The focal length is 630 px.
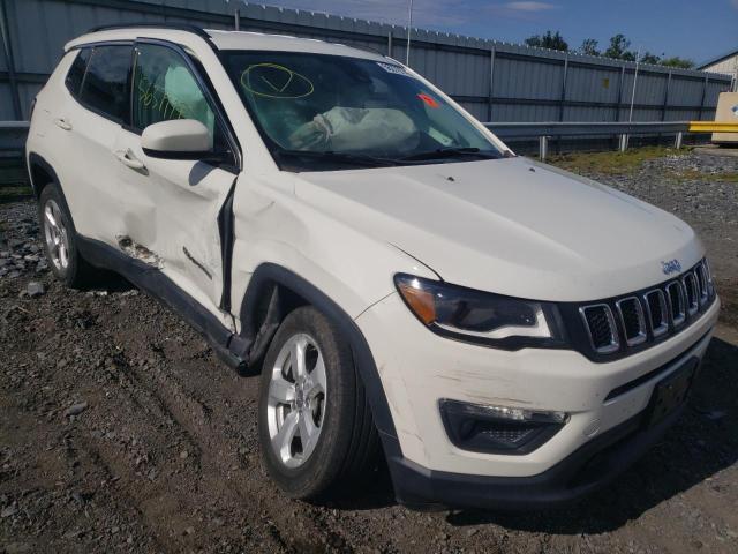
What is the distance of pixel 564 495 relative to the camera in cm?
206

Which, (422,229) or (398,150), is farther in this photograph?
(398,150)

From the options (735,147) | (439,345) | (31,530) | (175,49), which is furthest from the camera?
(735,147)

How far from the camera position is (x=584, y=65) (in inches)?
821

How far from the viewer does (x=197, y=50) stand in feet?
10.3

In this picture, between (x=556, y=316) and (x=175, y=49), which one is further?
(x=175, y=49)

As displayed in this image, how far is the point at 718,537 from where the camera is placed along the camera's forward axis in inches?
94.3

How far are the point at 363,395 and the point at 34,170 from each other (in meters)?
3.78

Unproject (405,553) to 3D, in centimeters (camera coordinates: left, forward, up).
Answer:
(-13, 227, -100)

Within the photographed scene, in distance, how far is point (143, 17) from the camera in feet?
36.2

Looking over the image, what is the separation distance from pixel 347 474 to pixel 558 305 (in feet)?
3.18

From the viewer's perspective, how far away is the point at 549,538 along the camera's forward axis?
237 centimetres

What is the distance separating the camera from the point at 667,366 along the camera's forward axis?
2258 millimetres

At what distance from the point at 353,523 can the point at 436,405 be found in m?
0.75

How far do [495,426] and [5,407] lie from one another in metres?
2.48

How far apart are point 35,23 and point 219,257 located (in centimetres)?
937

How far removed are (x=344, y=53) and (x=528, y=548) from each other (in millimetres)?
2723

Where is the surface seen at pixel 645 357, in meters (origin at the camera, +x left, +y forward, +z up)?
(-0.93, 2.10, -0.27)

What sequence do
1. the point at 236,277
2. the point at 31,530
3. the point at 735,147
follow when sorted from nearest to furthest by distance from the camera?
1. the point at 31,530
2. the point at 236,277
3. the point at 735,147

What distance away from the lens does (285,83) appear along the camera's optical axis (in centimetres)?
311

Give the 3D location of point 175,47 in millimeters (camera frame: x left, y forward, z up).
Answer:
(1015, 3295, 1203)

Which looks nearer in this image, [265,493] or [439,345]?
[439,345]

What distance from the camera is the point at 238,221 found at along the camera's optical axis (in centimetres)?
270
